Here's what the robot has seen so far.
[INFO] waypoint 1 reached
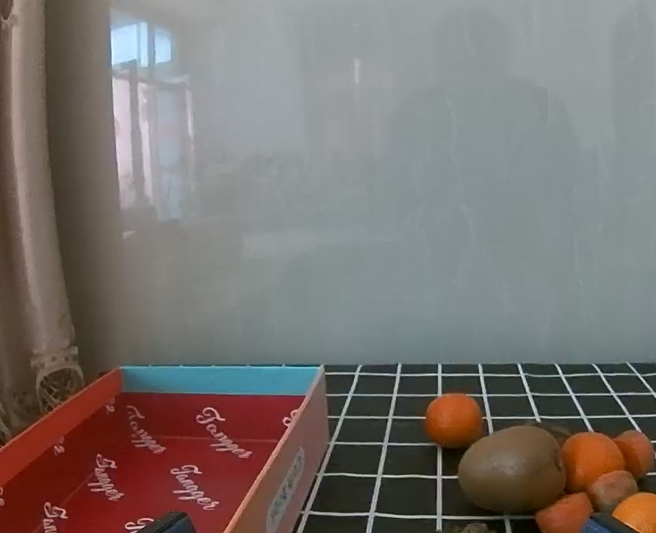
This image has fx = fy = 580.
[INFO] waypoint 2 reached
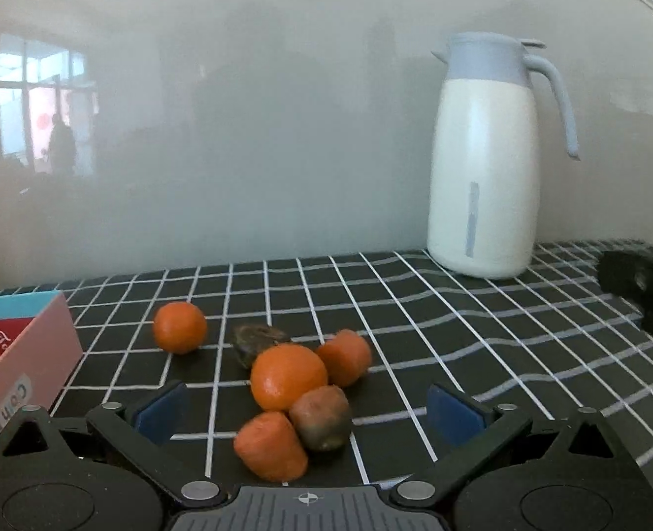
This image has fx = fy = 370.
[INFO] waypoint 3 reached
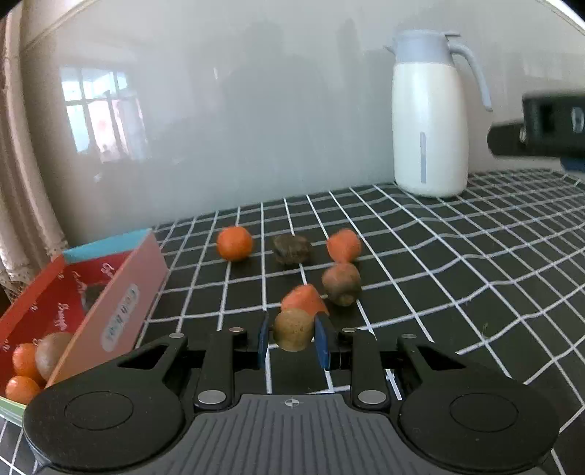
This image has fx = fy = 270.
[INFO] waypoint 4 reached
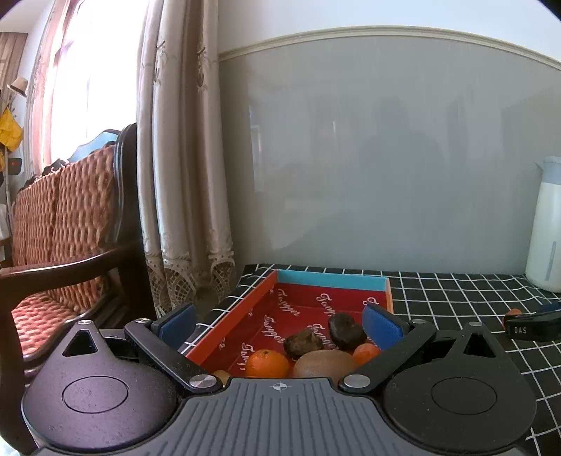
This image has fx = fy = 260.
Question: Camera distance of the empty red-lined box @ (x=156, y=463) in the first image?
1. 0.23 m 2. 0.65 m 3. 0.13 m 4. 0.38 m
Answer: 4. 0.38 m

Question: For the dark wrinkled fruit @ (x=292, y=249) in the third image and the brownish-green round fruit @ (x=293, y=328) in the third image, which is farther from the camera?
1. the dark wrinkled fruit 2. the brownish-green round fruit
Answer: 1. the dark wrinkled fruit

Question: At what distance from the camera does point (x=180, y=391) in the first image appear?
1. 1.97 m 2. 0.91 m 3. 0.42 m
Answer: 3. 0.42 m

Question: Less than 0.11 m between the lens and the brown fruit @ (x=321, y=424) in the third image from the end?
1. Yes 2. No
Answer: 2. No

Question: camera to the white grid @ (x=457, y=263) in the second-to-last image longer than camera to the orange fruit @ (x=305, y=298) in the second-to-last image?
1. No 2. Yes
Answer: 2. Yes

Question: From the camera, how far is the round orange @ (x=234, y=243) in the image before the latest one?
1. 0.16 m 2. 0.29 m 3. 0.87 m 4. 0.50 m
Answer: 2. 0.29 m

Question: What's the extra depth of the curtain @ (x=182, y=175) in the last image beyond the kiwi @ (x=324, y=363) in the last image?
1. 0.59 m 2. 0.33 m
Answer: 2. 0.33 m

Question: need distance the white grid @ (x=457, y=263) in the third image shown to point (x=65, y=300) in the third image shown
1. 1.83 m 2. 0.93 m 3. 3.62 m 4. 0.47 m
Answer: 4. 0.47 m

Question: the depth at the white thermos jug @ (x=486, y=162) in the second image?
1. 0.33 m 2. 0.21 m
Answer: 1. 0.33 m

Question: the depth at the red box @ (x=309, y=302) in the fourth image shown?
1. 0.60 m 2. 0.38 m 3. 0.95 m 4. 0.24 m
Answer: 2. 0.38 m

